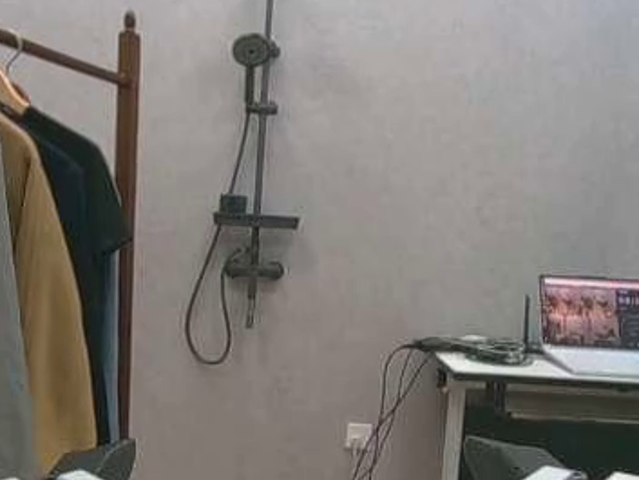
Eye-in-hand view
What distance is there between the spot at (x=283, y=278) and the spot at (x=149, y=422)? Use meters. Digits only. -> 0.69
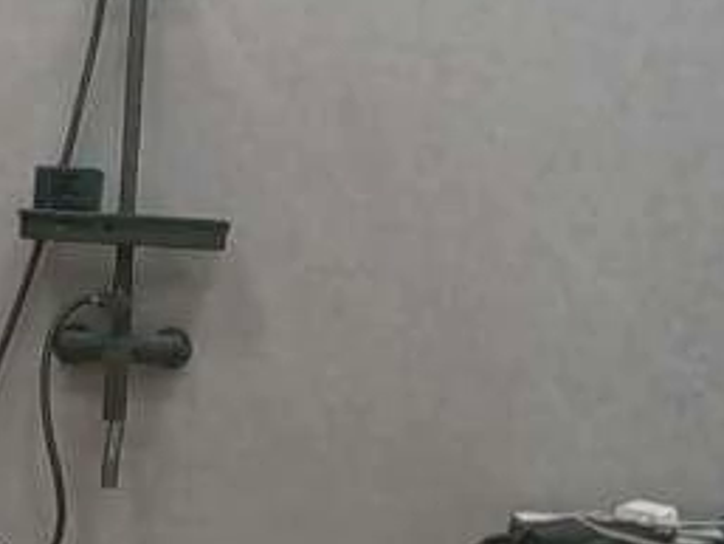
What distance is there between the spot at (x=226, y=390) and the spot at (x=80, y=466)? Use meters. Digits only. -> 0.24
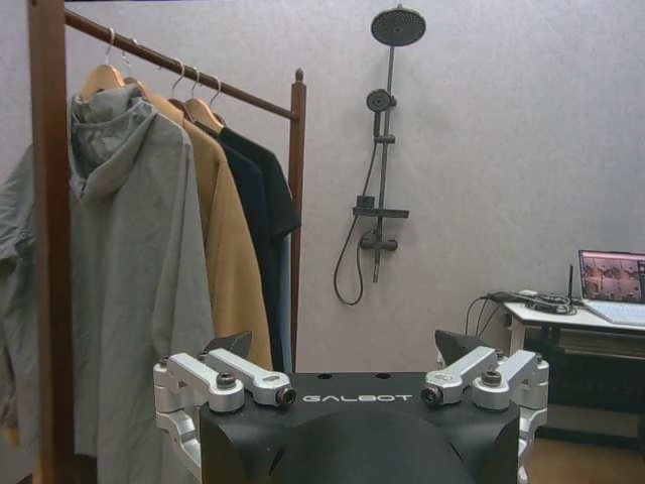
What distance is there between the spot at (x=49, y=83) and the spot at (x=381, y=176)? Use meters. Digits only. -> 1.56
